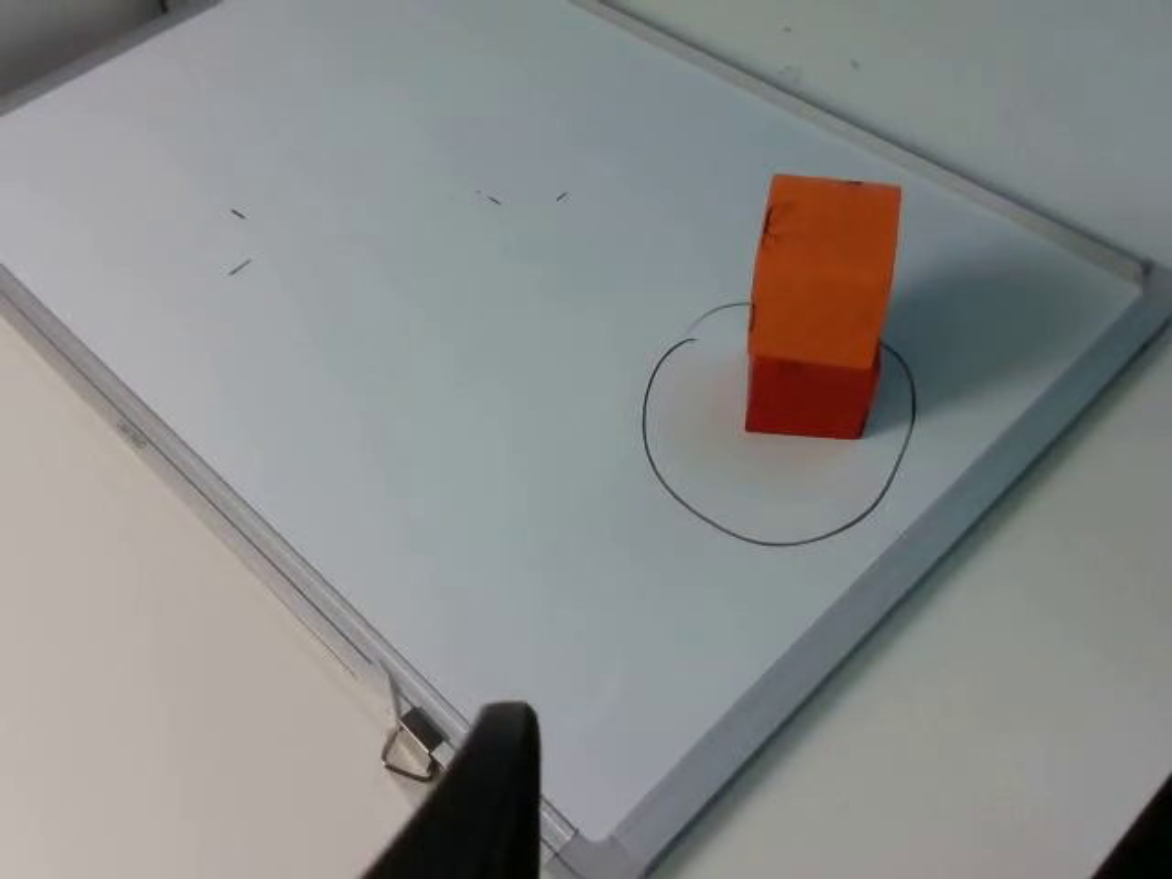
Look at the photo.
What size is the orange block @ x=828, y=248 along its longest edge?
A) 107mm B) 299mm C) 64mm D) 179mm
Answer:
A
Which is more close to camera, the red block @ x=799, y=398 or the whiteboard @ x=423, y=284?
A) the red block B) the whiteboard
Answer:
A
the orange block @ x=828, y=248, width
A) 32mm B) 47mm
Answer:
B
